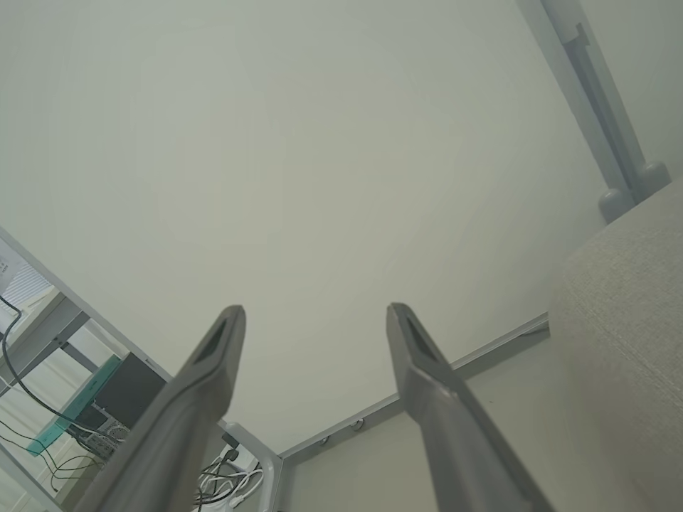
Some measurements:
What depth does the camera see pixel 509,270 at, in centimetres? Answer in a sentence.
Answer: Along the camera's viewing axis, pixel 509,270 is 70.5 centimetres out.
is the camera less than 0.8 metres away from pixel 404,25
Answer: yes
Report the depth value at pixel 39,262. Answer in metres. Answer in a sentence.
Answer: The z-distance from the camera to pixel 39,262 is 0.682 metres.
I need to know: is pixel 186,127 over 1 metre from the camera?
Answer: no
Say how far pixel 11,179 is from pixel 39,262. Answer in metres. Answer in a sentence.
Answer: Taking depth into account, pixel 11,179 and pixel 39,262 are 0.174 metres apart.
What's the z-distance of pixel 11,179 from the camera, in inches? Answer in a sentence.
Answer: The range from the camera to pixel 11,179 is 24.2 inches.
